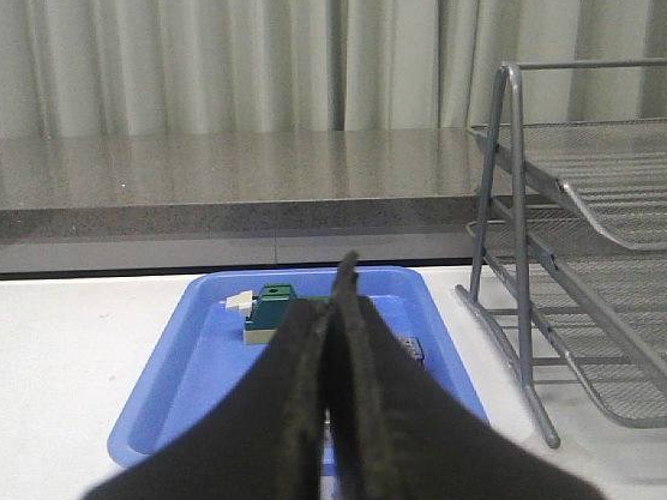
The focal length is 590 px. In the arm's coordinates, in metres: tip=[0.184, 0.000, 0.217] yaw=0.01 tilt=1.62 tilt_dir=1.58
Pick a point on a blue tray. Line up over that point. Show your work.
Blue tray: at (185, 359)
Where the gripper would land: below the image
Gap right in the image ≈ -0.109 m
Gap up in the image ≈ 0.363 m
Image right, in the arm's axes = (cos(yaw), sin(yaw)) = (cos(0.01), sin(0.01)) = (1.000, 0.010)
Image up, in the arm's axes = (-sin(yaw), cos(yaw)) = (-0.010, 1.000)
Move = gap right × image right + gap up × image up = -0.109 × (1.000, 0.010) + 0.363 × (-0.010, 1.000) = (-0.113, 0.362) m
Goal = tip + move = (0.184, 0.000) + (-0.113, 0.362) = (0.071, 0.362) m
Distance to move = √((-0.113)² + 0.362²) = 0.379 m
Already lined up (within 0.02 m)? 0.379 ≥ 0.02, so no
